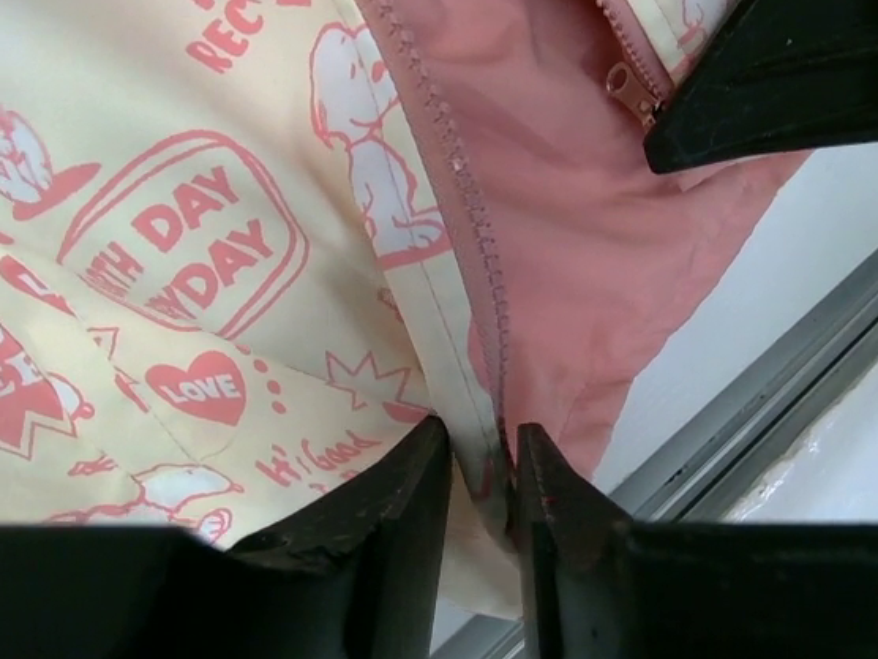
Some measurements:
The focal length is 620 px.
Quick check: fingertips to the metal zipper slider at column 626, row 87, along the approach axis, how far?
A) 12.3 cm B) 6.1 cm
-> A
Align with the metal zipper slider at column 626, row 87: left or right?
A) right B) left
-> A
